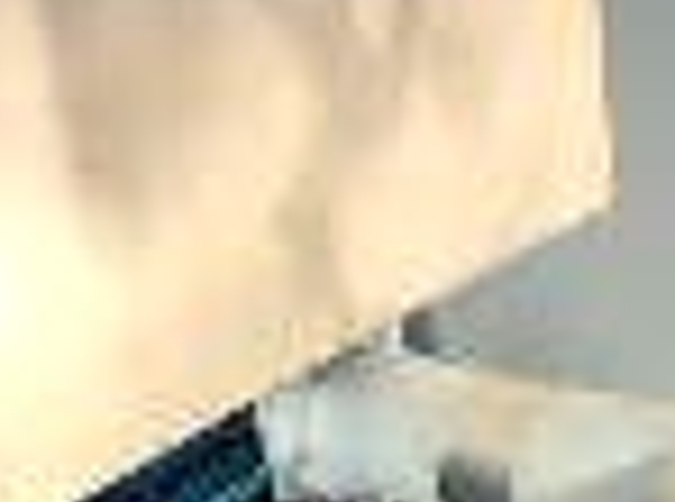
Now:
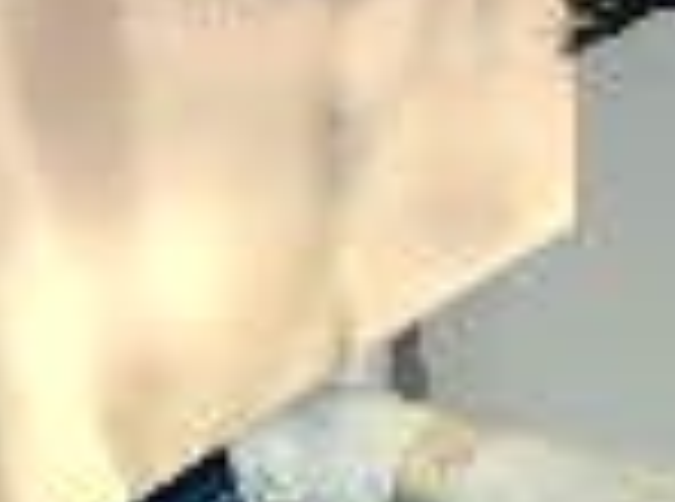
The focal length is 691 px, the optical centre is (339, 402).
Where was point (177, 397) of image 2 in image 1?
[198, 345]
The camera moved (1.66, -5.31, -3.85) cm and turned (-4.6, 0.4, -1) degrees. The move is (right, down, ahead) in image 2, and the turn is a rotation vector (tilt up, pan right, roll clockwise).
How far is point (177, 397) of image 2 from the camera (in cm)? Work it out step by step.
In image 1: (198, 345)
Lens distortion: small
With the camera's turn undone = (198, 345) rotated by (4.6, -0.4, 1) degrees = (193, 286)
Shift in y = 286 - 397 = -111 px
Pixels from centre = 286 - 402 = -116 px
Depth = (focal length × move down - pixels from centre × move ahead) / shift = (691 × (-5.31) - (-116) × (-3.85)) / (-111) = (-3669.21 - 446.6) / (-111) = -4115.81 / (-111) = 37.1 cm
